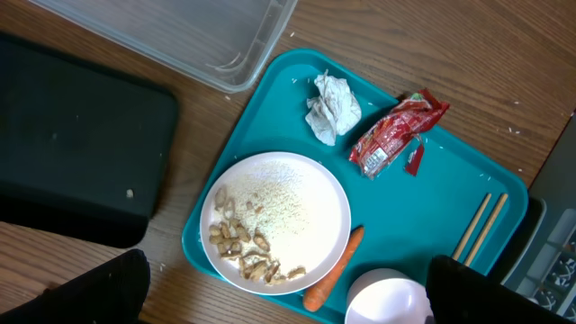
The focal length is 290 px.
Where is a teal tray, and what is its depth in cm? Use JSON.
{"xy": [412, 211], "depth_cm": 40.1}
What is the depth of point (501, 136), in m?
0.40
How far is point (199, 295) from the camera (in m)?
0.38
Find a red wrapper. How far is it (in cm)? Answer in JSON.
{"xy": [412, 117], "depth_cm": 35.3}
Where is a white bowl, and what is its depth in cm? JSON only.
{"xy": [322, 184], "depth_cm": 36.7}
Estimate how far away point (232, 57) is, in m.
0.34
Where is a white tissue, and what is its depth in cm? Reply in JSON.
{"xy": [333, 117], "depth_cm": 32.8}
